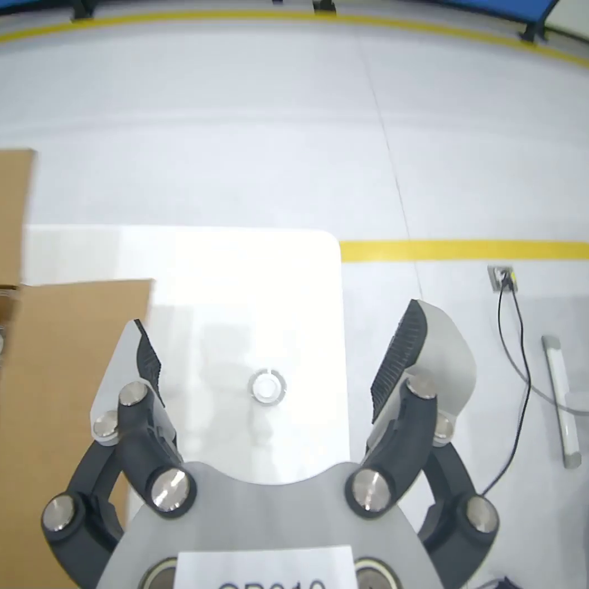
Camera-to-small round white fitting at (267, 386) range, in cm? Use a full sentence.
The small round white fitting at (267, 386) appears at a camera distance of 34.5 cm.
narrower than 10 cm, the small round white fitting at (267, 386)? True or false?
true
